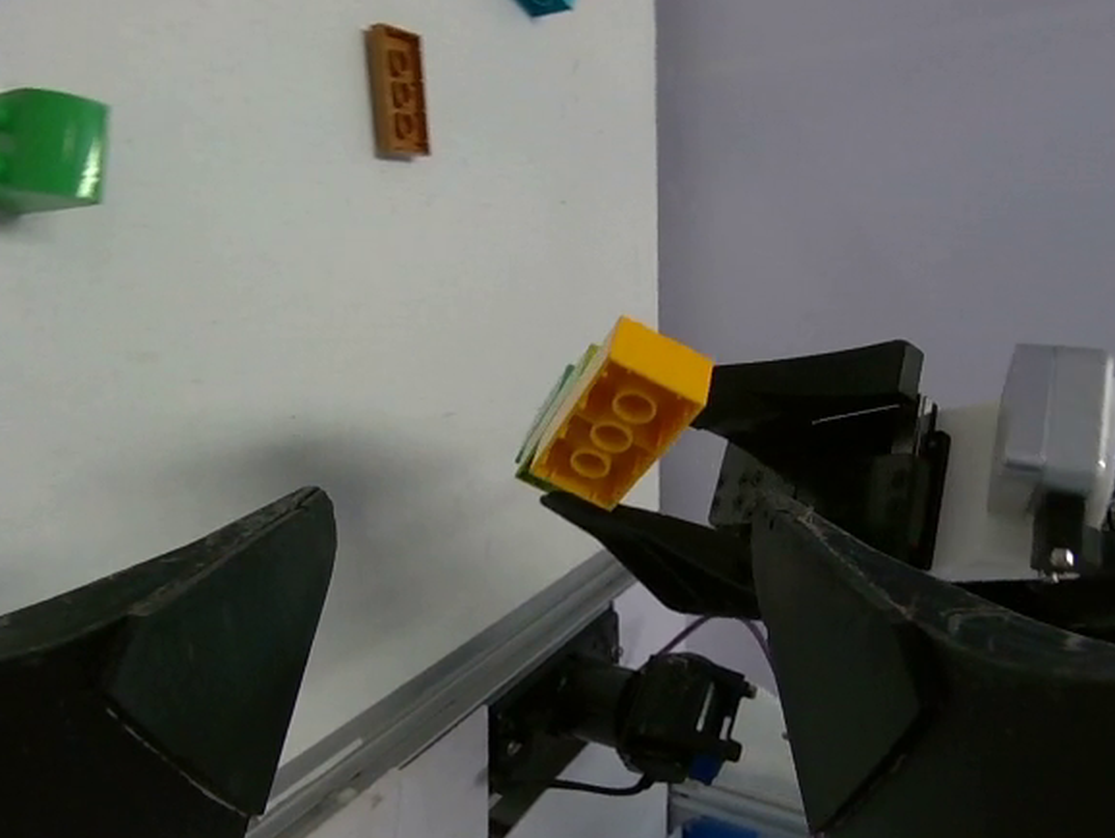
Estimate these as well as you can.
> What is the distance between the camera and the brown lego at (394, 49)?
About 39.8 cm.
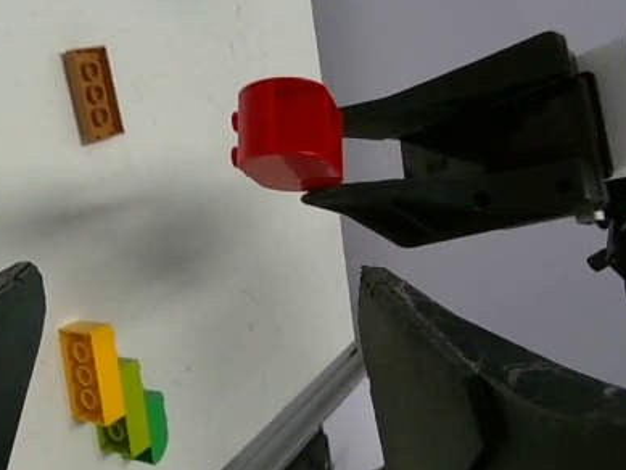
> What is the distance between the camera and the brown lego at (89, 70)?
About 44.0 cm.
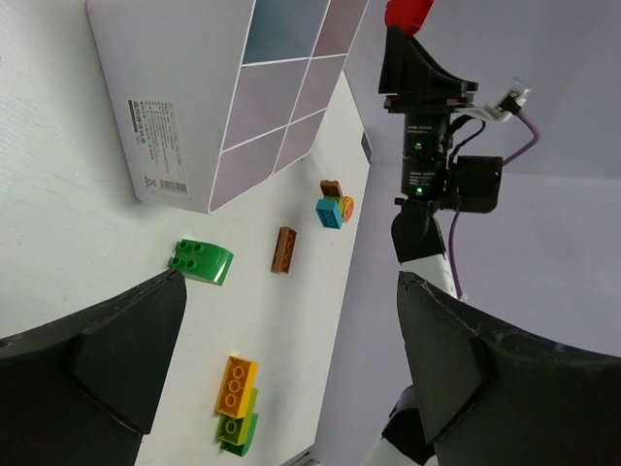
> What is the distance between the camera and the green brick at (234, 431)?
About 44.8 cm.
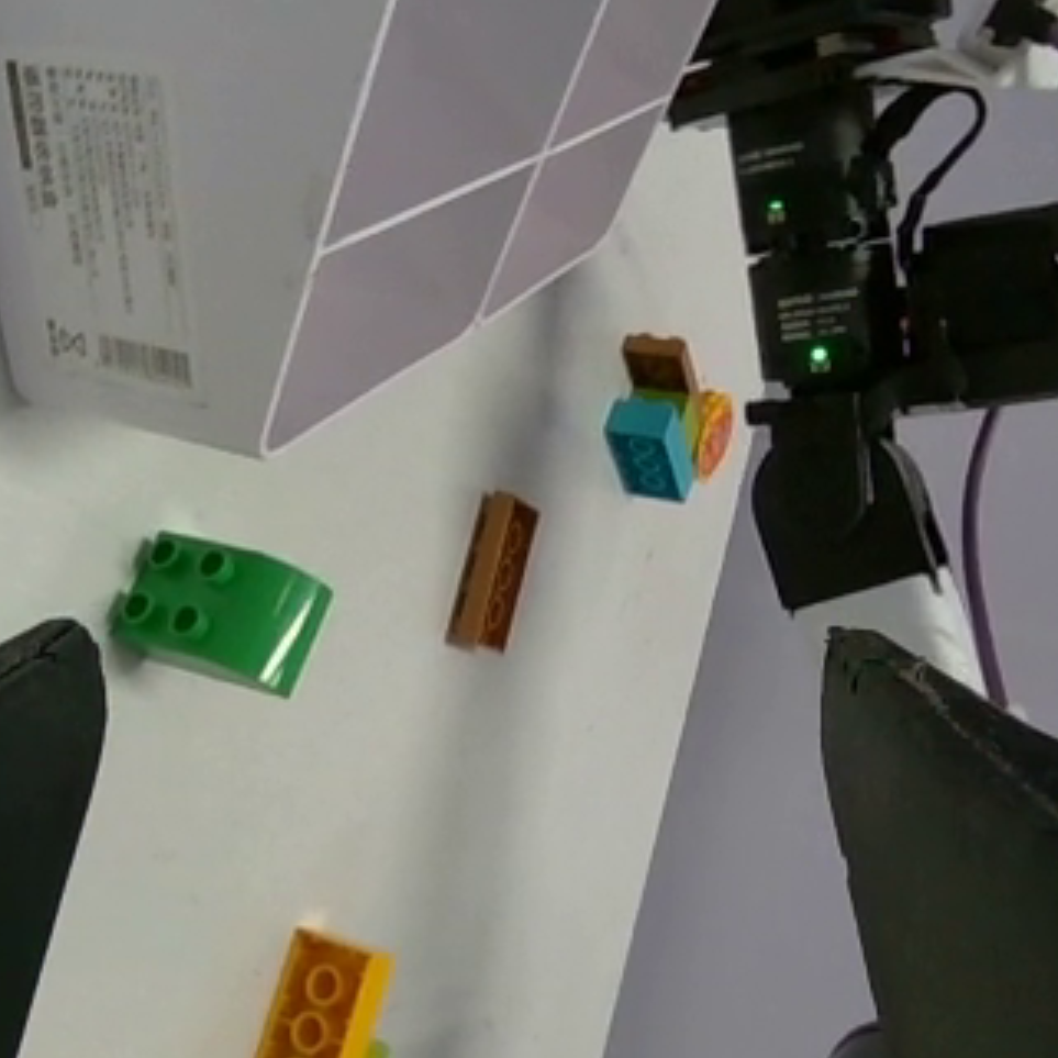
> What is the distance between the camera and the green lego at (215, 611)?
About 33.4 cm.
